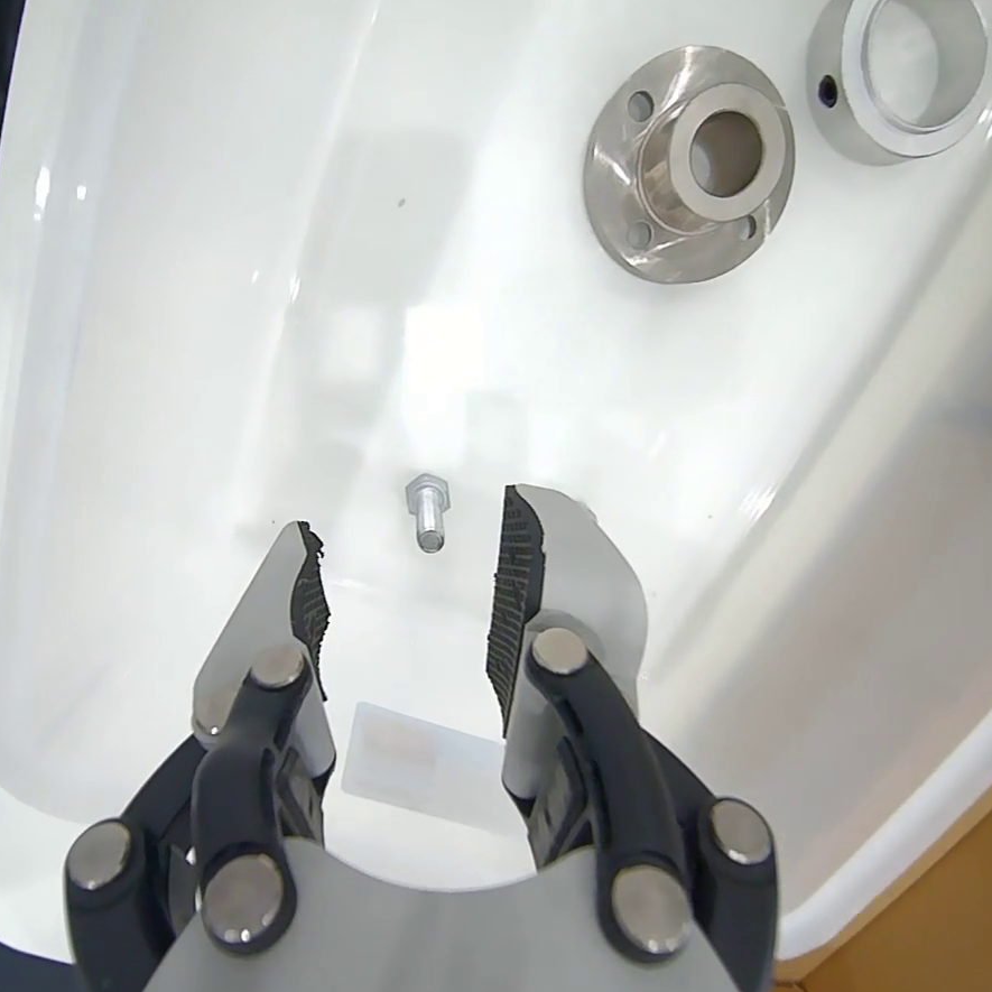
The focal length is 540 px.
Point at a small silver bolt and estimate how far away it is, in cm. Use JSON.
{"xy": [425, 515], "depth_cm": 16.9}
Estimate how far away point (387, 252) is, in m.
0.149
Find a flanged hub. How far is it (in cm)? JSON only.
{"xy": [691, 179], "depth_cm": 12.4}
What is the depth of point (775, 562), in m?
0.190
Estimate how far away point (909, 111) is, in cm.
13.3
